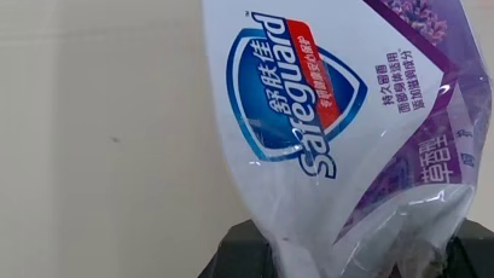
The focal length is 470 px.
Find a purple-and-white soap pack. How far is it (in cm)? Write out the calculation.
Pixel: (352, 85)
Opposite edges: (217, 125), (482, 62)
Size in pixels = √((482 - 217)² + (125 - 62)²) = 272 px
Actual size ≈ 5.6 cm
Distance from the camera = focal length × actual size / size in pixels = 470 × 5.6 / 272 = 9.7 cm
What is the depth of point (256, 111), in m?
0.087
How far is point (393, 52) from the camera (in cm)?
9.6
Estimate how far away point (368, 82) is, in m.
0.092
